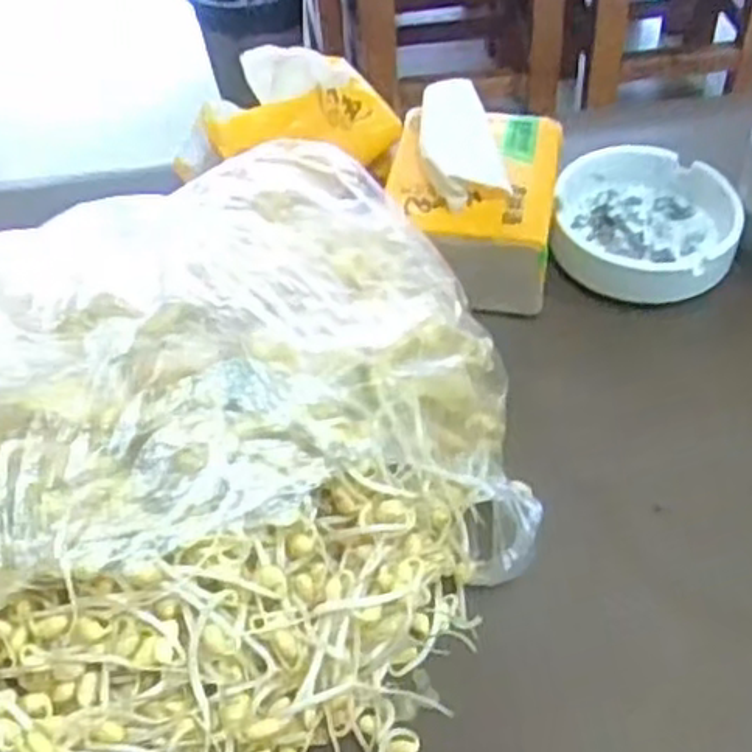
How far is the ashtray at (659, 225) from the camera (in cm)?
50.8
